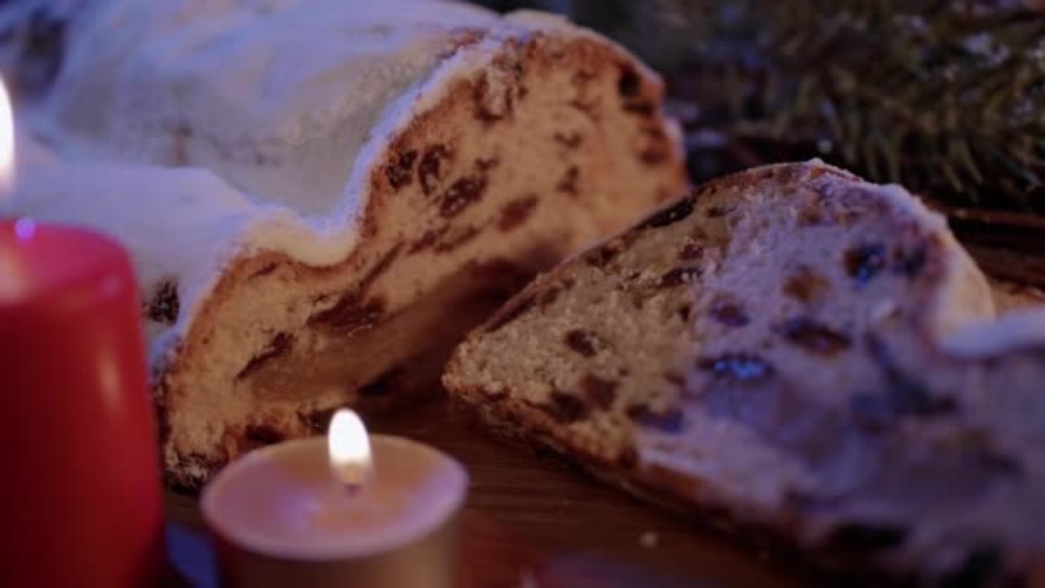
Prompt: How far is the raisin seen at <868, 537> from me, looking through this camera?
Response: 271 mm

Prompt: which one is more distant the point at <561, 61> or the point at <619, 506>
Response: The point at <561, 61>

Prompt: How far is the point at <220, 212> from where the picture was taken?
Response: 325 mm

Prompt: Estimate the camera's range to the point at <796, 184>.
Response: 331 mm

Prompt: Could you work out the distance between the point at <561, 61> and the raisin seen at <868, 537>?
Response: 141 mm

